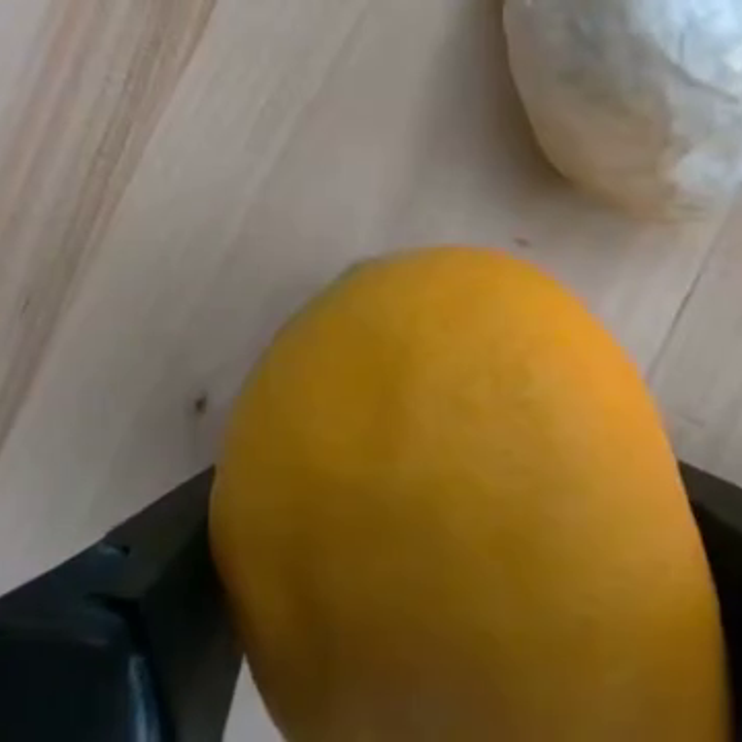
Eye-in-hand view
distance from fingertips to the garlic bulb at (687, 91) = 0.07 m
